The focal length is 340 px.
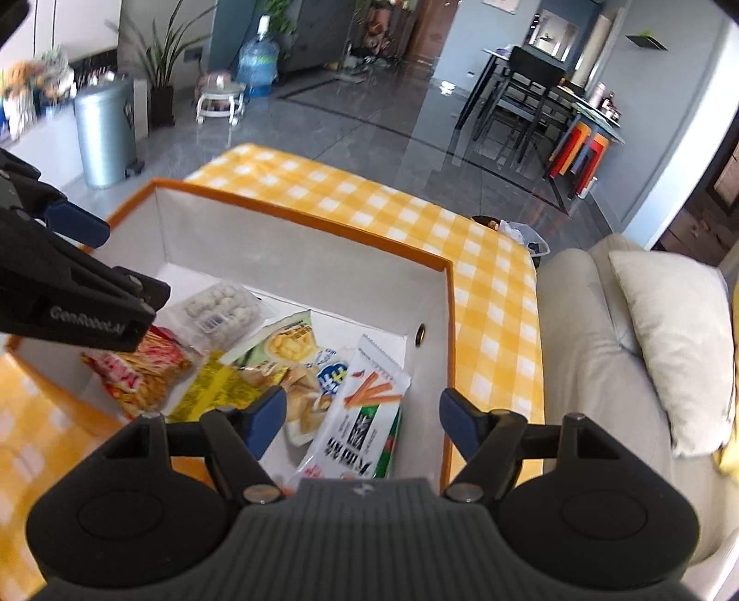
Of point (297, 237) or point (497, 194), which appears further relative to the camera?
point (497, 194)

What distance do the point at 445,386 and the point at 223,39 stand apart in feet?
8.418

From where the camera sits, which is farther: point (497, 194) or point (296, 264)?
point (497, 194)

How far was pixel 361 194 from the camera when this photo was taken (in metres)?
0.541

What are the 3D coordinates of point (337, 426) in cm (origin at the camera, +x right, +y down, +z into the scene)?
(-2.0, 8.0, 23.6)

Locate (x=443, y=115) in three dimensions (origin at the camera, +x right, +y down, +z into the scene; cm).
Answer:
(68.1, -171.9, 262.4)

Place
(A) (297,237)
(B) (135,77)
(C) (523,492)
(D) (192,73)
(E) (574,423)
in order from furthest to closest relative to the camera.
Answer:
(D) (192,73) > (B) (135,77) > (A) (297,237) > (E) (574,423) > (C) (523,492)

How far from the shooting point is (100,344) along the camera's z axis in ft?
0.328

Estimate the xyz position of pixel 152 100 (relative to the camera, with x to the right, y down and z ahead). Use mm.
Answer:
(-1061, -1062, 1246)

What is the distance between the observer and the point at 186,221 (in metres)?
0.302

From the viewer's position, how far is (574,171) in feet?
6.720

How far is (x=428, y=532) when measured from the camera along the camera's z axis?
4.7 cm

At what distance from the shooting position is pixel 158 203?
28.9 centimetres

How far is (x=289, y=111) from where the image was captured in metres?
1.835

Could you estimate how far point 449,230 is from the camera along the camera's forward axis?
540 mm

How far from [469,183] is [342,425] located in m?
1.801

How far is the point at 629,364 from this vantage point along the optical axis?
1.559 ft

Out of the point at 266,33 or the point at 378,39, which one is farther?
the point at 378,39

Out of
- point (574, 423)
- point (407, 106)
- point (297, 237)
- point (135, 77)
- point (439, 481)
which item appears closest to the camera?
point (574, 423)

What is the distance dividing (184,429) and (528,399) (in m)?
0.375

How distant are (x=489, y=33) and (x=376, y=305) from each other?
459.3 cm

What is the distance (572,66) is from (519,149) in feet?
7.357

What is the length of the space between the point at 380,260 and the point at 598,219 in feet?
8.064
